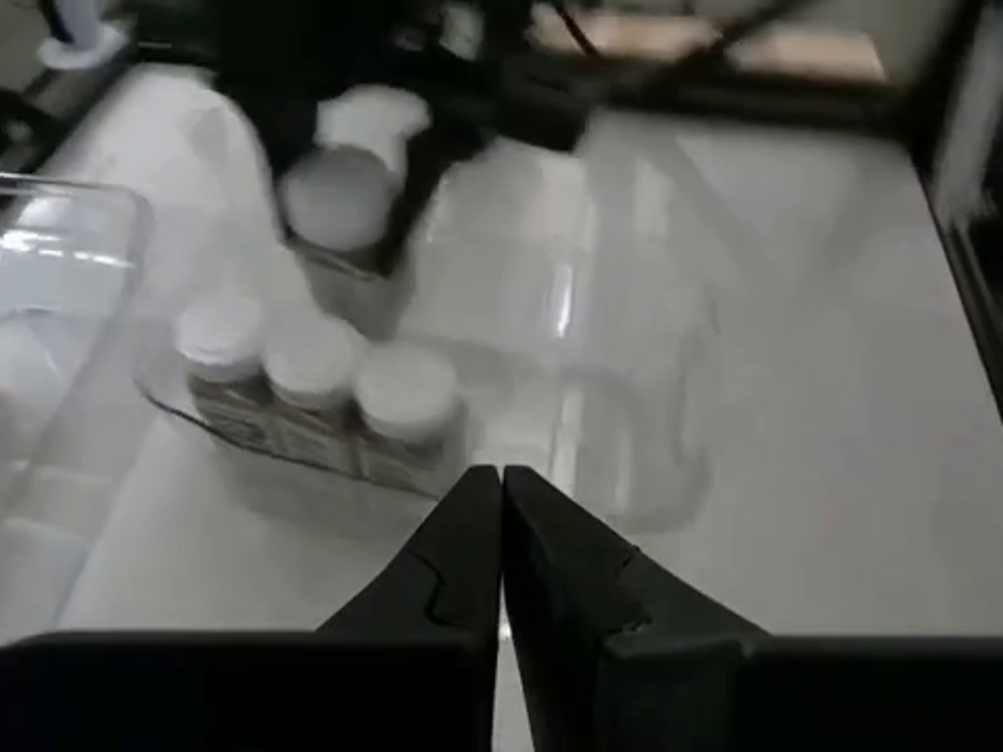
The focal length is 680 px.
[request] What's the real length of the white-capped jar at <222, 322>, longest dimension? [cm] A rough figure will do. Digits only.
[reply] 8
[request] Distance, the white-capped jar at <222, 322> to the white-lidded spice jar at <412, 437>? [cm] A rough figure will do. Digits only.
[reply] 11
